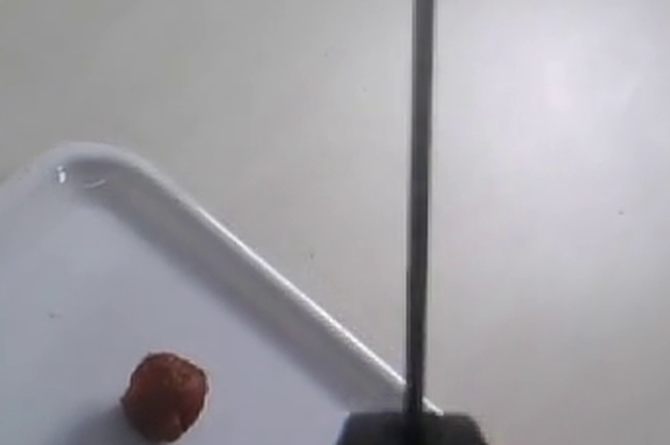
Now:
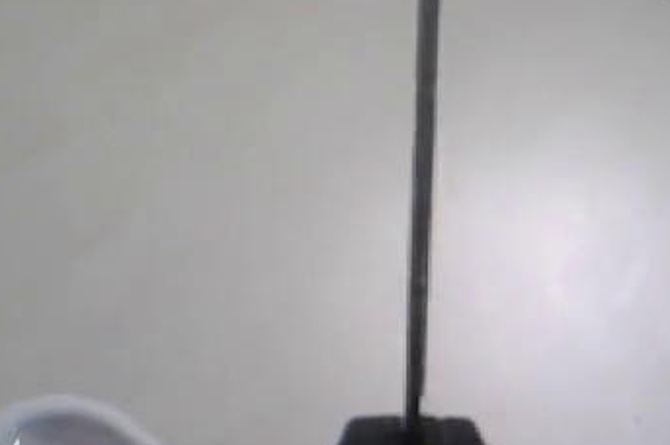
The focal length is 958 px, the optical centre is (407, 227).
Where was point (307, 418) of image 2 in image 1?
[319, 187]
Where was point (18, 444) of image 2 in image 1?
[63, 177]
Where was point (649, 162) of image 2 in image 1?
out of view
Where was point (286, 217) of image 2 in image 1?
[302, 1]
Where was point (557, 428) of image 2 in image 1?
[545, 216]
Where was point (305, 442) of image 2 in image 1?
[317, 207]
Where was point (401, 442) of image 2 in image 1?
on the gripper
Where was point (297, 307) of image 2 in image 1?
[312, 87]
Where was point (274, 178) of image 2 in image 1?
out of view
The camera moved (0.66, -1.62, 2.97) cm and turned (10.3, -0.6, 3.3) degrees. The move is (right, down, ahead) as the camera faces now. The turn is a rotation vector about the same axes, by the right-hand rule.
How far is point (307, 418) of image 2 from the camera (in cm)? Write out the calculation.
Same point in image 1: (319, 187)
Lens distortion: small
Corrected for the turn = (319, 187) rotated by (-10.3, 0.6, -3.3) degrees = (331, 365)
Shift in y = 365 − 418 = -53 px
Pixels from centre = 365 − 227 = 138 px
Depth = (focal length × move down − pixels from centre × move ahead) ÷ shift = (958 × (-1.62) − 138 × 2.97) ÷ (-53) = (-1551.96 − 409.86) ÷ (-53) = -1961.82 ÷ (-53) = 37.0 cm
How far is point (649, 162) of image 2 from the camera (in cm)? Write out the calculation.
Same point in image 1: out of view, so can't triangulate
Estimated depth ≈ 61.9 cm
